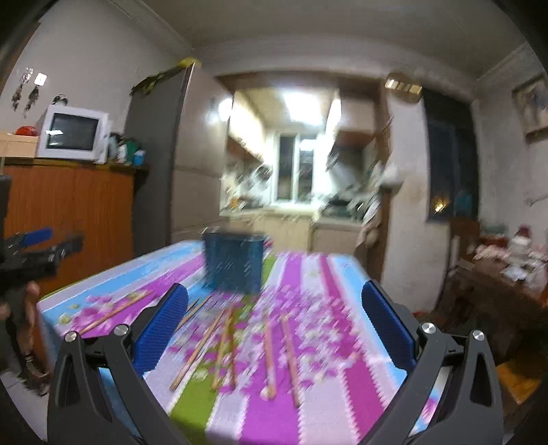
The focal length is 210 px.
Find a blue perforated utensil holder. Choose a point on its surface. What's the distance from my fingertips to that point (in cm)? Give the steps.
Where the fingertips would meet: at (276, 284), depth ~ 12.9 cm
Blue perforated utensil holder: at (233, 255), depth ~ 45.5 cm
Forward = object depth - fingertip depth = 45.5 - 12.9 = 32.6 cm
Right of the fingertips ~ -9.4 cm
Down from the fingertips ~ 2.8 cm
Straight-line distance = sqrt(forward**2 + right**2 + down**2) = sqrt(32.6**2 + (-9.4)**2 + 2.8**2) = 34.0 cm
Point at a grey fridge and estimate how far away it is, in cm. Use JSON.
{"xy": [175, 121], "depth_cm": 99.2}
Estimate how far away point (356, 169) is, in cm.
232.1
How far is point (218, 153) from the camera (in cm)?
142.6
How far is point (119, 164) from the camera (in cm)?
82.8
